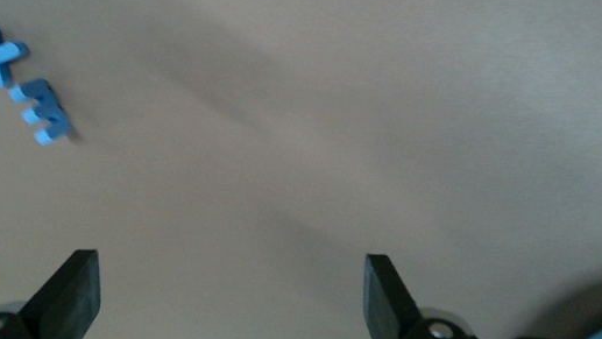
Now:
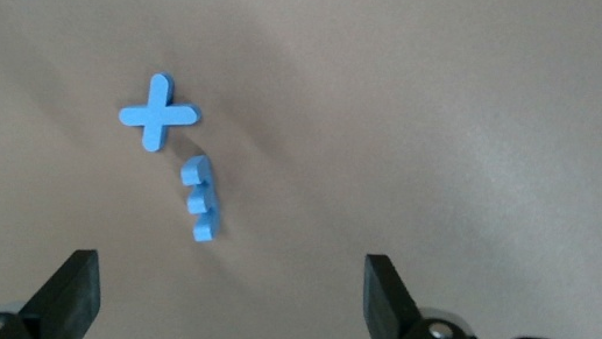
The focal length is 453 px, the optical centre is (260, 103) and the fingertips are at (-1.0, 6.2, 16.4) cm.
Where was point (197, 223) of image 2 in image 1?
[36, 130]
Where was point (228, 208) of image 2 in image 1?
[75, 117]
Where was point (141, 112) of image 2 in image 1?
out of view
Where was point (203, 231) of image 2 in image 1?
[42, 135]
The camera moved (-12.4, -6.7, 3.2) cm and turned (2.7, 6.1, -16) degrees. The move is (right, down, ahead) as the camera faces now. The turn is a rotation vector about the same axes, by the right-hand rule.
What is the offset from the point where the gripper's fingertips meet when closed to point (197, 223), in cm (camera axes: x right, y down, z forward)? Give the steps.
In image 1: (36, 130)
Lens distortion: small
With the camera's turn undone = (36, 130) rotated by (-2.7, -6.1, 16) degrees = (-29, 80)
Disparity in x = -29 − 197 = -226 px
Pixels from centre = -29 − 260 = -289 px
Depth = (focal length × move right − pixels from centre × move ahead) ÷ disparity = (453 × (-12.4) − (-289) × 3.2) ÷ (-226) = (-5617.2 − (-924.8)) ÷ (-226) = -4692.4 ÷ (-226) = 20.8 cm
Right of the camera = (x − centre x) × depth ÷ focal length = (197 − 260) × 20.8 ÷ 453 = -2.9 cm
Down from the camera = (y − centre y) × depth ÷ focal length = (223 − 103) × 20.8 ÷ 453 = 5.5 cm
Offset = (right, down, depth) − fingertips = (-2.9, 5.5, 20.8) − (-1.0, 6.2, 16.4) = (-1.9, -0.7, 4.4) cm
Between the fingers? no
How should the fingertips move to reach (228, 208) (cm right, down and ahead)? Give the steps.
In image 1: (75, 117)
Lens distortion: small
With the camera's turn undone = (75, 117) rotated by (-2.7, -6.1, 16) degrees = (17, 78)
Disparity in x = 17 − 228 = -211 px
Pixels from centre = 17 − 260 = -243 px
Depth = (focal length × move right − pixels from centre × move ahead) ÷ disparity = (453 × (-12.4) − (-243) × 3.2) ÷ (-211) = (-5617.2 − (-777.6)) ÷ (-211) = -4839.6 ÷ (-211) = 22.9 cm
Right of the camera = (x − centre x) × depth ÷ focal length = (228 − 260) × 22.9 ÷ 453 = -1.6 cm
Down from the camera = (y − centre y) × depth ÷ focal length = (208 − 103) × 22.9 ÷ 453 = 5.3 cm
Offset = (right, down, depth) − fingertips = (-1.6, 5.3, 22.9) − (-1.0, 6.2, 16.4) = (-0.6, -0.9, 6.5) cm
Between the fingers? no
